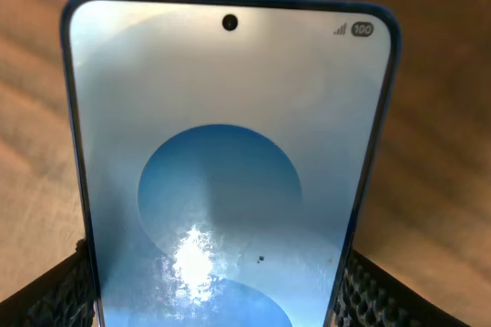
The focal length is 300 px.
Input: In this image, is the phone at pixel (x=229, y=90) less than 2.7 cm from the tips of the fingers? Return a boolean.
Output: false
